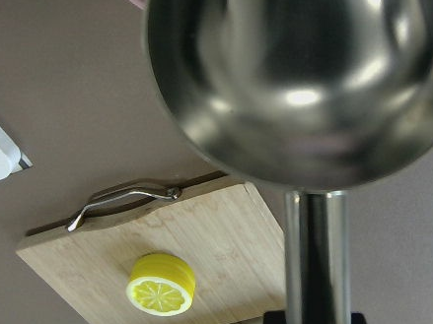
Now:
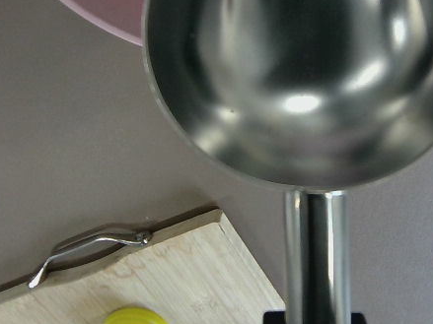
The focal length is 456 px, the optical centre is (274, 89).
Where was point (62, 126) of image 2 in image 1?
[101, 89]
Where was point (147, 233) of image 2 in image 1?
[176, 189]
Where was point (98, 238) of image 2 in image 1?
[131, 191]
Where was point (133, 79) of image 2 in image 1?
hidden
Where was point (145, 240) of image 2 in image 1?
[175, 196]
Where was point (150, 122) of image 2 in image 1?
hidden
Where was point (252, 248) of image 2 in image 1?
[272, 208]
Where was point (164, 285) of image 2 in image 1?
[190, 235]
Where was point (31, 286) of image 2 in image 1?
[69, 229]
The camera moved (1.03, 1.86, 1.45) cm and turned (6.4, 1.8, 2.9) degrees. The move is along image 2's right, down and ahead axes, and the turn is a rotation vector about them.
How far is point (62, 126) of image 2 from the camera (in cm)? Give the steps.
Match in image 1: (101, 89)
Lens distortion: small
Without the rotation = (101, 89) rotated by (-6.4, -1.8, -2.9) degrees = (85, 150)
Shift in y = 150 - 126 = 24 px
Pixels from centre = 150 - 89 = 61 px
Depth = (focal length * move down - pixels from centre * move ahead) / shift = (456 * 1.86 - 61 * 1.45) / 24 = (848.16 - 88.45) / 24 = 759.71 / 24 = 31.7 cm
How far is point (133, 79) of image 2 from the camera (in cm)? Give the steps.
Match in image 1: hidden, so can't triangulate
Depth by eye ≈ 30.7 cm
